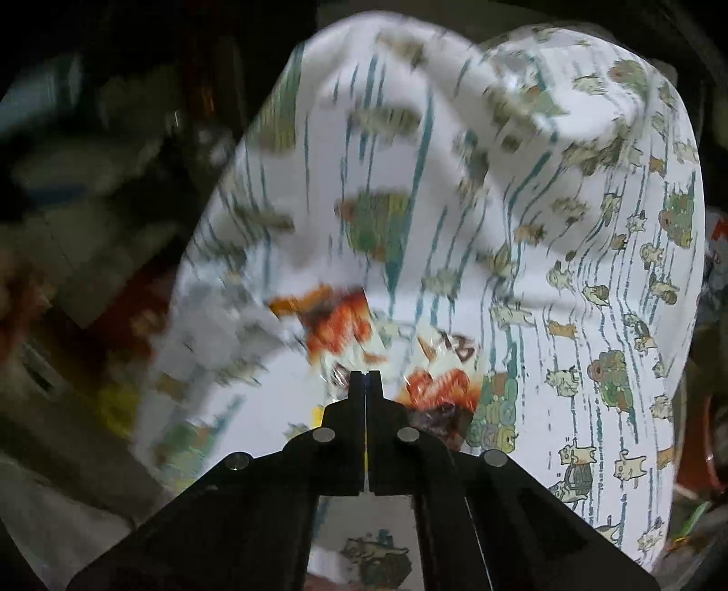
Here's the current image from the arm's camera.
dist the spot at 409,242 to the spot at 393,317? I need it in cm. Just the number.
Answer:
7.8
Say the depth of the spot at 246,307. I need it in cm. Just the number.
Answer:
29.1
From the camera, how far is the spot at 331,239? I need it in cm. Just the number.
Answer:
25.5
Estimate how far from the lens the spot at 409,242 is. I need it in cm. Just the number.
Answer:
23.9
What's the depth to the spot at 393,317? I need it in cm. Just the number.
Answer:
27.6
depth from camera for the spot at 251,228
I need it in cm. Just the number.
Answer:
24.6
Camera-to-spot at 327,257 range? I need it in cm. Just the number.
Answer:
27.3
Camera distance of the spot at 584,261? I need it in cm. Just the number.
Answer:
25.0
